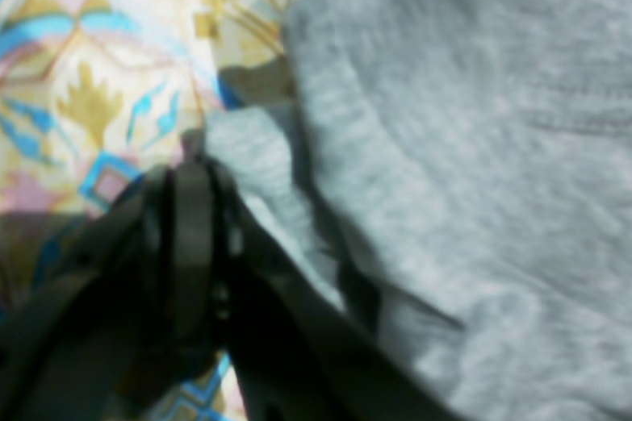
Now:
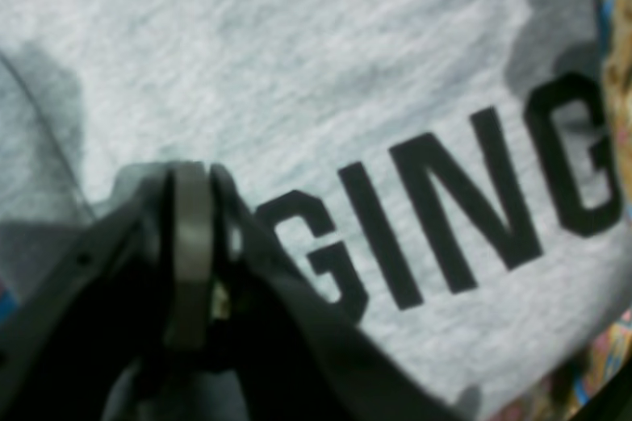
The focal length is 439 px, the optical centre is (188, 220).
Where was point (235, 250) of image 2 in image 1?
on the gripper
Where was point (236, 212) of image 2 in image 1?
on the gripper
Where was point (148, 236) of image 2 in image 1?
on the gripper
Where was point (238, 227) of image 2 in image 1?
on the gripper
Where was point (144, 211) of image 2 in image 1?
on the gripper
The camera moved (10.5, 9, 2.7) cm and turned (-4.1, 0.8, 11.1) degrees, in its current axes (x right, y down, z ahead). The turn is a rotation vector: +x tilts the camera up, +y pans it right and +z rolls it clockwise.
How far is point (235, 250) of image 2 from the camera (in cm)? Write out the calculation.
In image 1: it moves with the camera, so can't triangulate
Estimated depth ≈ 9.0 cm
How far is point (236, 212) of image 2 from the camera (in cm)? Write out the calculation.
In image 1: it moves with the camera, so can't triangulate
Estimated depth ≈ 9.8 cm
